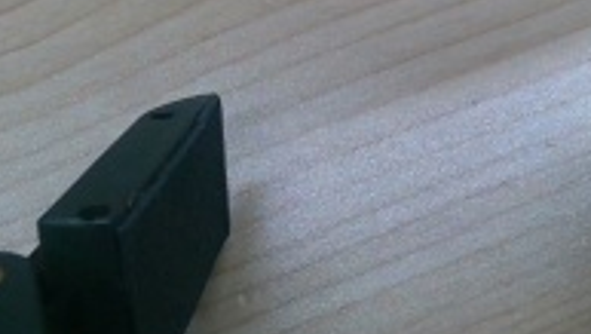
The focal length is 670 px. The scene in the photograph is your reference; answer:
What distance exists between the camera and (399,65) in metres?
0.12

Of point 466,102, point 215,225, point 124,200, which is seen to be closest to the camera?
point 124,200

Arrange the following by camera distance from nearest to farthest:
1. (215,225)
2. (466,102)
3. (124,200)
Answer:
(124,200) → (215,225) → (466,102)

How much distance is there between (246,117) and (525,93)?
5.0cm

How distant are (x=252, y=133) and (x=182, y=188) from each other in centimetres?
4.0

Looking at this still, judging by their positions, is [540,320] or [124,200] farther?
[540,320]

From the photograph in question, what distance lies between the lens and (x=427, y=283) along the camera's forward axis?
10.6cm

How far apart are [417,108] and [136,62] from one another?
53 mm

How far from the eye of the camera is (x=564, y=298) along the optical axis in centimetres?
10.2

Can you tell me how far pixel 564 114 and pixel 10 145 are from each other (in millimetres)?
98

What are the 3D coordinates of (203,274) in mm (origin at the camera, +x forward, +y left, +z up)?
(88, 11, -13)

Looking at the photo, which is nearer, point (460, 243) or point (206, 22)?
point (460, 243)

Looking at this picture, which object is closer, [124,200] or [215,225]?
[124,200]

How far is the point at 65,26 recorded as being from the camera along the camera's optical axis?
0.434 ft

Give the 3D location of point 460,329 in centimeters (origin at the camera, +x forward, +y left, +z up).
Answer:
(10.2, -2.6, -2.5)

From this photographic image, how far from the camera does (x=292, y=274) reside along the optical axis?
0.11 m

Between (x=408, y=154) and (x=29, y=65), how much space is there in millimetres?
73

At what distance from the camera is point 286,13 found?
12.8 cm

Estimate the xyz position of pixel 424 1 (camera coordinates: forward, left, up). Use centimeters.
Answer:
(12.6, -2.5, 3.2)

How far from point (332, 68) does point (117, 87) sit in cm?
3.9

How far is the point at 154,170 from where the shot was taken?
76 millimetres

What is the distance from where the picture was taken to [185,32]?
0.13m

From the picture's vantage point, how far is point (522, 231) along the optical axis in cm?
10.7
